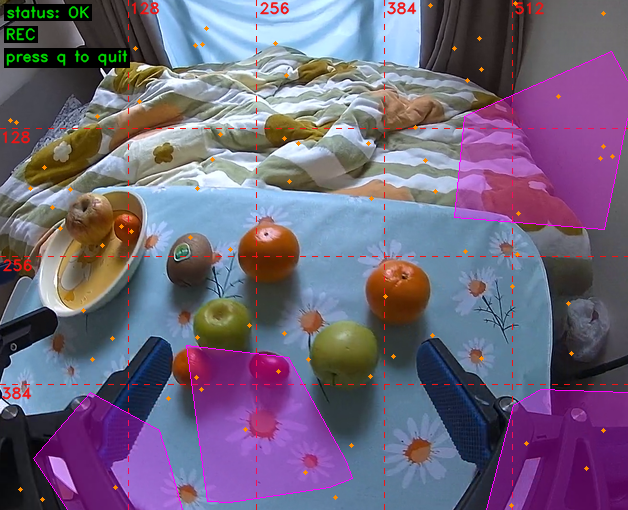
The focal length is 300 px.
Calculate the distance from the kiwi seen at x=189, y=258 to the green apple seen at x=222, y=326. 0.091 m
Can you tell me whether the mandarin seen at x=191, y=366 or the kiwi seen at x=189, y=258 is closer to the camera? The mandarin
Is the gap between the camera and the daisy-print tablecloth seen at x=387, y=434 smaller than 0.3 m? Yes
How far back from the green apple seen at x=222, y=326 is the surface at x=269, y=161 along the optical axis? 0.342 m
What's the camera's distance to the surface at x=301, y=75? 0.944 m
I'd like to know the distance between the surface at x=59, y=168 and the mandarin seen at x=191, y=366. 0.967 m
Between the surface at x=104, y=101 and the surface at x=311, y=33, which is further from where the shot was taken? The surface at x=311, y=33
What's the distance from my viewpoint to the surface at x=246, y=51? 1.227 m
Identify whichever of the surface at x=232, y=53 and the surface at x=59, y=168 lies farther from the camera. The surface at x=232, y=53
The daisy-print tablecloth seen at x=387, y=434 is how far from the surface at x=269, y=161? 0.513 m
